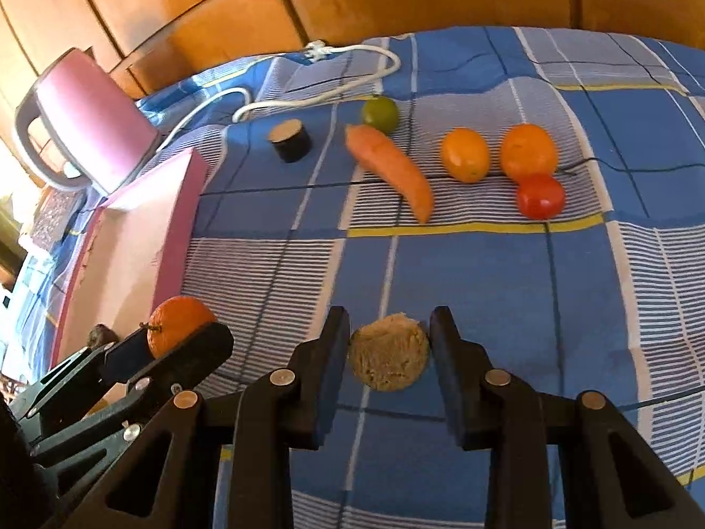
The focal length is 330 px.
> A card covers exactly one half of the image, right or left. Which half must it be if the tomato located at (540, 196) is showing?
Left
> With a gradient filter shading the upper part of the frame, which of the carrot or the mandarin located at (175, 326) receives heavier shading?
The carrot
> Suppose the picture is drawn on a screen starting at its top row. Which shows up first, the mandarin located at (175, 326) or the carrot?
The carrot
> From the camera's view, the space between the tomato located at (540, 196) and the mandarin located at (175, 326) lies on which side of the mandarin located at (175, 326), left or right?
Right
> If this photo were placed immediately to the right of another photo, would the mandarin located at (175, 326) be closer to the join than to this photo's outer edge?
Yes
> When painting this scene from back to front, would the carrot be painted after the mandarin located at (175, 326)?
No
